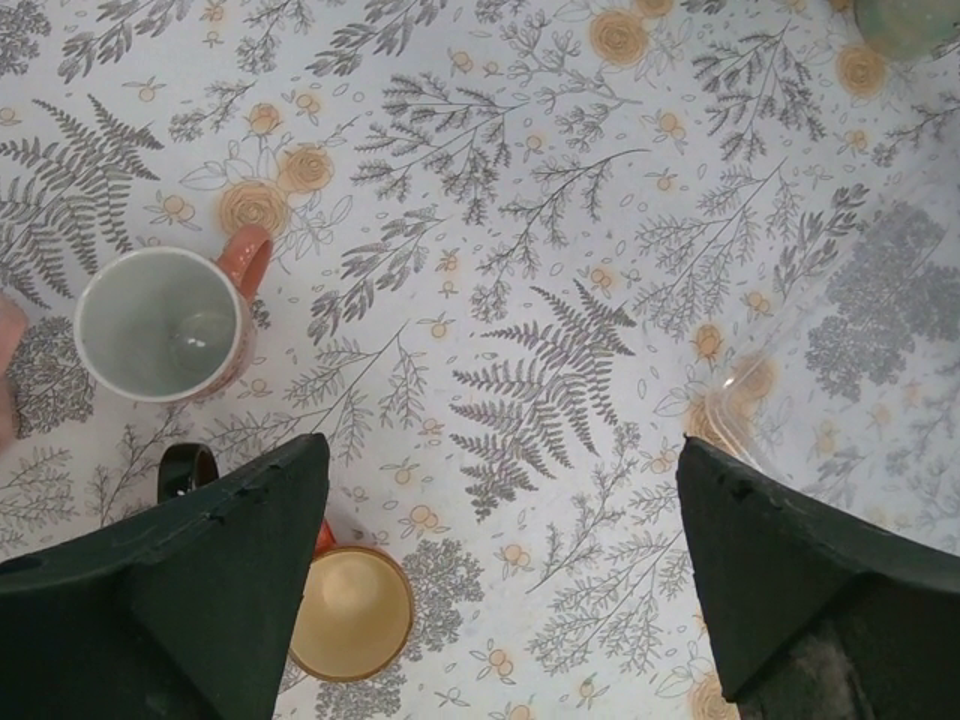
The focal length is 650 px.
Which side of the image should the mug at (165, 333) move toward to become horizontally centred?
right

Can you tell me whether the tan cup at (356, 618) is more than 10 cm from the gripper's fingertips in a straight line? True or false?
true

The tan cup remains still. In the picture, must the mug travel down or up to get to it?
down

